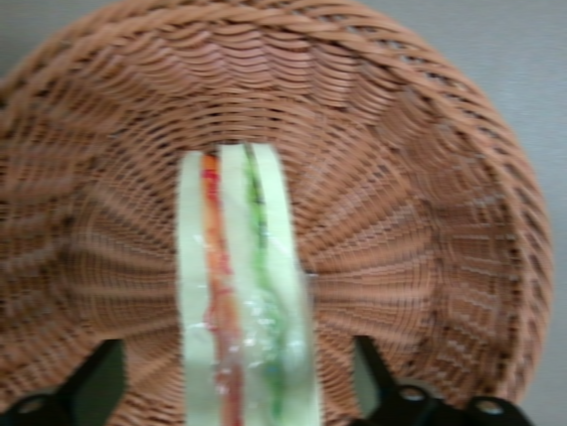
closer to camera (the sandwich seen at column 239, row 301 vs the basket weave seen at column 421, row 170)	sandwich
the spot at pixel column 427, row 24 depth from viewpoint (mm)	201
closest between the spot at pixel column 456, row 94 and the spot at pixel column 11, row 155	spot at pixel column 456, row 94
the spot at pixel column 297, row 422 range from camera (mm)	141
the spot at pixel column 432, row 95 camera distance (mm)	155
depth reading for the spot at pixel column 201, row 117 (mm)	202
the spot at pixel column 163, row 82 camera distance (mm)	188
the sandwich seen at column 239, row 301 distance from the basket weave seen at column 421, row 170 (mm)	114
